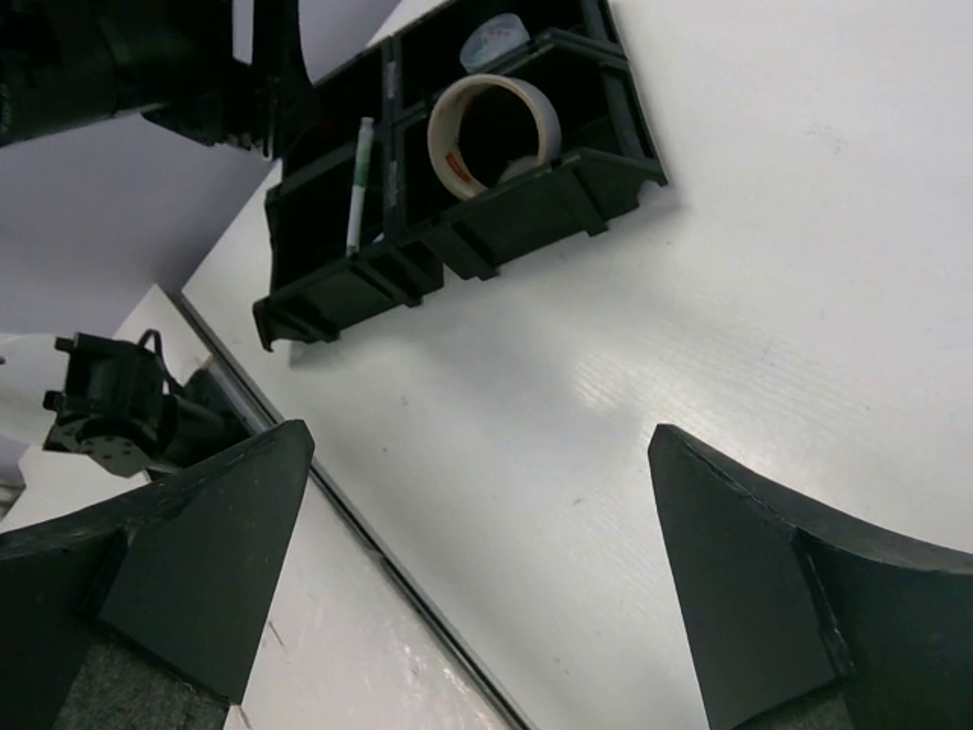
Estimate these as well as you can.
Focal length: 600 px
<question>Which way should I jog the tool to line it up with the tape roll at 450,168, left or right?</question>
<answer>left</answer>
<question>How far is it, along the gripper's heading, from the fingertips to the tape roll at 450,168?</question>
<answer>approximately 30.3 centimetres</answer>
